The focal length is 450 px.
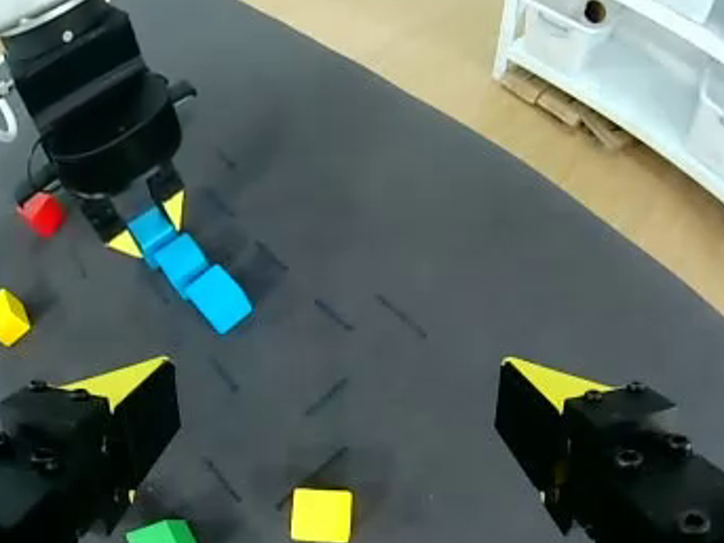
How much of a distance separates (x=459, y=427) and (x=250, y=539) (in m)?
0.147

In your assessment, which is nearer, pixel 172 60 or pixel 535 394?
pixel 535 394

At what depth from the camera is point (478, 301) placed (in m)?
0.309

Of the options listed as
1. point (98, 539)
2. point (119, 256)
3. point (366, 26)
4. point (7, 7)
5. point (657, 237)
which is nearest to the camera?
point (7, 7)

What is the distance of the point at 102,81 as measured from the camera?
6.98 inches

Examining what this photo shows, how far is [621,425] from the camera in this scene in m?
0.066

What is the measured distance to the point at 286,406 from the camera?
27.7 centimetres

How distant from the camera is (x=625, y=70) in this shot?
1277 mm

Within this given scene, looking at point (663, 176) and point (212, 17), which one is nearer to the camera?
point (212, 17)

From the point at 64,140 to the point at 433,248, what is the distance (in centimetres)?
25.7

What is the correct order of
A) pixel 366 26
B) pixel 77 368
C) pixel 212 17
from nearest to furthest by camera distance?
pixel 77 368 → pixel 212 17 → pixel 366 26

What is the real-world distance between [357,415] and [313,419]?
0.091 feet

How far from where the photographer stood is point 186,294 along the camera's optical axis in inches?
11.92

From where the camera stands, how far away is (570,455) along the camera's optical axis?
7.4 cm

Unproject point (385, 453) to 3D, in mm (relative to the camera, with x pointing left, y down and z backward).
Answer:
(-14, 113, -261)

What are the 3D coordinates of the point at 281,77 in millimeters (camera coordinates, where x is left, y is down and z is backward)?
(87, -208, -444)

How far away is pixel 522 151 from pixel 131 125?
1.346 m

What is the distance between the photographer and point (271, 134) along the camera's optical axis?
0.399 m

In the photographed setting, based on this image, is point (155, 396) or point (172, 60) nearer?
point (155, 396)

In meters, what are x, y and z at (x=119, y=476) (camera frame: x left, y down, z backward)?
(0.048, 0.043, -0.074)

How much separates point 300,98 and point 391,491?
1.192 ft

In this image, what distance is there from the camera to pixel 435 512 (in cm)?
24.0

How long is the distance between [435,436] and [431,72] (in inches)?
60.33
